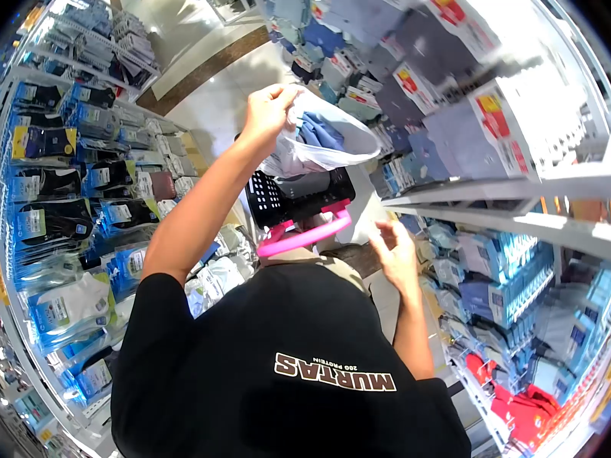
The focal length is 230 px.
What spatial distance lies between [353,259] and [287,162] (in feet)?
3.317

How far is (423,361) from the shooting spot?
35.9cm

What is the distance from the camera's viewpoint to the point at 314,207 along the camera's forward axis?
1549 millimetres

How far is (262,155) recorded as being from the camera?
317mm

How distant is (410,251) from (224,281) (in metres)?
0.675

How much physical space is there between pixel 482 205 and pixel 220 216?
29.57 inches

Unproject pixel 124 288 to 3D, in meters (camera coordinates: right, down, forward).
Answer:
(-0.460, 0.142, 0.448)

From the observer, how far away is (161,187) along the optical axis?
2.644 feet

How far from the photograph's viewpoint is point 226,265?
869 mm

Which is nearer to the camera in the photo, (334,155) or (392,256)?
(392,256)

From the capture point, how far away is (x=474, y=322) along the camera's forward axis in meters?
0.599

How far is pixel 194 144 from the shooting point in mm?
1571

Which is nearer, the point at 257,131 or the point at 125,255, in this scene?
the point at 257,131

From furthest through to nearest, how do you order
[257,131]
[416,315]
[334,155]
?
[334,155] > [416,315] > [257,131]

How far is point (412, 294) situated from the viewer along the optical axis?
1.252 feet

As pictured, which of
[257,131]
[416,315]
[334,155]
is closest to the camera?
[257,131]

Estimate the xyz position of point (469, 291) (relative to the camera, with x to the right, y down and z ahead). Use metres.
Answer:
(0.467, 0.167, 0.526)

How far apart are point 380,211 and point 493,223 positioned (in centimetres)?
105.0

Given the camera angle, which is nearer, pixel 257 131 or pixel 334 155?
pixel 257 131

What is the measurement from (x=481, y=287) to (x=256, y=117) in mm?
648

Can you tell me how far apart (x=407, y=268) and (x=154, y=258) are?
1.339ft

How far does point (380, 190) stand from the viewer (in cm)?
107.9

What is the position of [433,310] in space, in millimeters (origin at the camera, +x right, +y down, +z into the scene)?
(965, 592, 1487)
